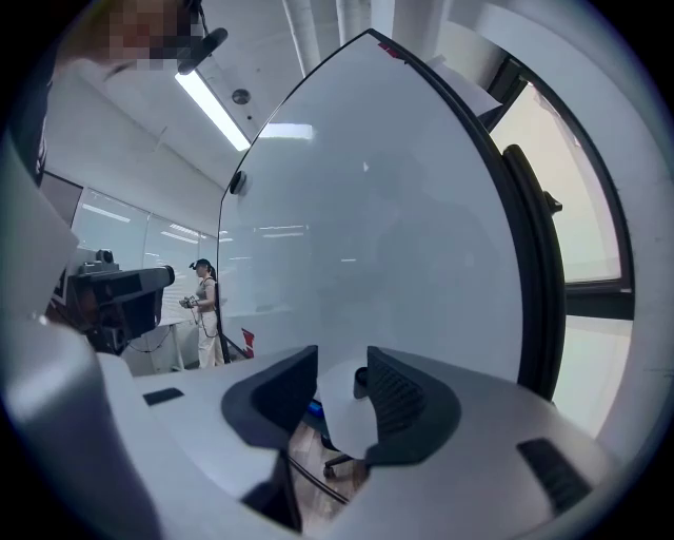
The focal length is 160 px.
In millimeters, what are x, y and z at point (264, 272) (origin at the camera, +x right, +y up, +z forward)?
(-195, -9, 393)

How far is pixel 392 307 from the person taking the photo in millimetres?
176

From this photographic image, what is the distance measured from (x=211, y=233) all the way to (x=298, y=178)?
11.352 feet

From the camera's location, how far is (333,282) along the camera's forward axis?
0.238 metres

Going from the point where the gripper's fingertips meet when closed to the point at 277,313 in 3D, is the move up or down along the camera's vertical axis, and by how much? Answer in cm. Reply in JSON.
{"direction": "down", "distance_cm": 5.0}

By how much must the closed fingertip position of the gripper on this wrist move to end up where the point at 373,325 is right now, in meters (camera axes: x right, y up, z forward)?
(0.050, -0.018, 0.086)

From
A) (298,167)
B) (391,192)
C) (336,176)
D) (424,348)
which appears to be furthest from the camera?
(298,167)

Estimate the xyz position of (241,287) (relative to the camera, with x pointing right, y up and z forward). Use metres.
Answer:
(-0.355, -0.066, 0.524)

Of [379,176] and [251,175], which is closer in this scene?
[379,176]

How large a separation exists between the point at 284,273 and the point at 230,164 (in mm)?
3266

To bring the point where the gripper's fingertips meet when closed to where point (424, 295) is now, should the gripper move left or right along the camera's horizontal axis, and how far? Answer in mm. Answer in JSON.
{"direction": "right", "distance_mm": 95}

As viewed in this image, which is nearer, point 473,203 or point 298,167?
point 473,203

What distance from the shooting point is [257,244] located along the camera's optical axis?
430 mm

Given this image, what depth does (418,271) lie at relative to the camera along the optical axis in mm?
157

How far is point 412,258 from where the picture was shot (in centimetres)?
16.1

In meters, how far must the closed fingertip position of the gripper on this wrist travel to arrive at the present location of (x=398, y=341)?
0.103

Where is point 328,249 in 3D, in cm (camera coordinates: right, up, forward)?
(-1.8, 3.1, 24.4)

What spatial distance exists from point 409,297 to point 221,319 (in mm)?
1028

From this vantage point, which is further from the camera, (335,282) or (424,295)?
(335,282)

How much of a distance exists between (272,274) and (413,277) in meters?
0.316

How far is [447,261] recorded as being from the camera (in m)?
0.137

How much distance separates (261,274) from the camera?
0.405m

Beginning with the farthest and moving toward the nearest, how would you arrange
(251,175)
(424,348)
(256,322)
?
(251,175)
(256,322)
(424,348)

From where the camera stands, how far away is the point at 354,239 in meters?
0.212

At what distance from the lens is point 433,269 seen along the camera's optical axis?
0.146m

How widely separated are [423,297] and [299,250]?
22.5cm

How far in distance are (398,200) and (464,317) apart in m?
0.142
